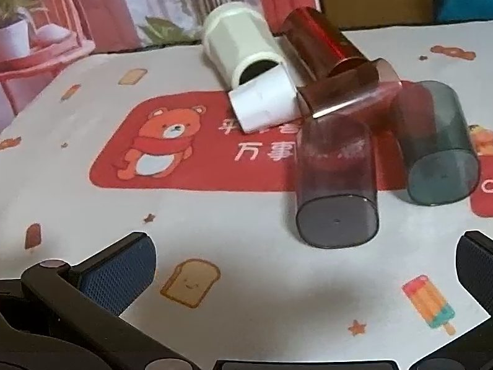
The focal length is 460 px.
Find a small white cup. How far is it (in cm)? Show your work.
Location: (239, 43)
Opposite edges: (209, 58), (268, 26)
Size in pixels = √((268 - 209)² + (58 - 26)²) = 67 px
True size ≈ 8.3 cm
Depth = focal length · true size / size in pixels = 460 · 8.3 / 67 = 57.0 cm
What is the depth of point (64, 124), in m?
0.586
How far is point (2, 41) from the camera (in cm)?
89.2
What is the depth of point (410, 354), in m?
0.272
